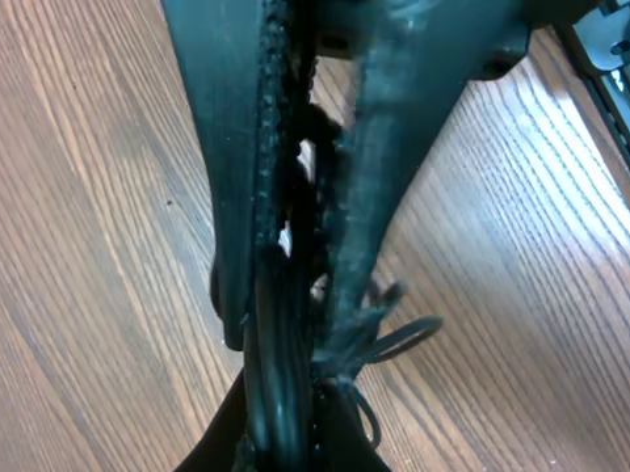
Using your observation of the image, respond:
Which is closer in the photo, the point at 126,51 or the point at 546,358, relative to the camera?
the point at 546,358

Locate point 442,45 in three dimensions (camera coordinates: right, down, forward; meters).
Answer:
(0.017, -0.026, 0.059)

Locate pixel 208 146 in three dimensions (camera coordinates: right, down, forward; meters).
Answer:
(-0.017, -0.014, 0.067)

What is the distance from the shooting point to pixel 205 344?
0.339 metres

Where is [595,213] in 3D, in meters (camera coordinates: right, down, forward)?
(0.186, -0.015, 0.291)

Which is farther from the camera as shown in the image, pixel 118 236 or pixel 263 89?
pixel 118 236

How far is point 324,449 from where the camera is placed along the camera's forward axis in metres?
0.061

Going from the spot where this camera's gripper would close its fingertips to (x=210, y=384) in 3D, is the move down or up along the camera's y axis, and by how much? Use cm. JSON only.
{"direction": "down", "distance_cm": 8.6}

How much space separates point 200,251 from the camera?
0.336m

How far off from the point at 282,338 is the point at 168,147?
298 millimetres

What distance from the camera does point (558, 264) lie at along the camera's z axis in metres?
0.296

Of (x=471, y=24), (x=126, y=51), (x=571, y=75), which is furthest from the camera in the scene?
(x=126, y=51)

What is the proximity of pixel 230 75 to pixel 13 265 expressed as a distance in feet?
1.310

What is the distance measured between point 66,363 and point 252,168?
1.242 feet

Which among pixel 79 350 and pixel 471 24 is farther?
pixel 79 350

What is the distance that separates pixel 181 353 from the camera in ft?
1.122

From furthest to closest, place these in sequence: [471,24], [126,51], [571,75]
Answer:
1. [126,51]
2. [571,75]
3. [471,24]

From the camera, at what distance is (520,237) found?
29.9 cm

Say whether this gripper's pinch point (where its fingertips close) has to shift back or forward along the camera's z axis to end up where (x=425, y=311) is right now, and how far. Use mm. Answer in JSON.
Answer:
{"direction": "forward", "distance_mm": 216}

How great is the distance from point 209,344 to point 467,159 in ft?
0.785

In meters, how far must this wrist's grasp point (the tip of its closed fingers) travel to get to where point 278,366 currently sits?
0.025

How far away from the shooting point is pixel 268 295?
78 millimetres

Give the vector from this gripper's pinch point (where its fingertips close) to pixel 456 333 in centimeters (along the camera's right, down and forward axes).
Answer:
(10.6, 3.6, 21.3)

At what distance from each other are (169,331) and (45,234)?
14.1 cm

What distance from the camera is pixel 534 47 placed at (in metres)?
0.292

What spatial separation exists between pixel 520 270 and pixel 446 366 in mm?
85

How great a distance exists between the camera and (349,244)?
72mm
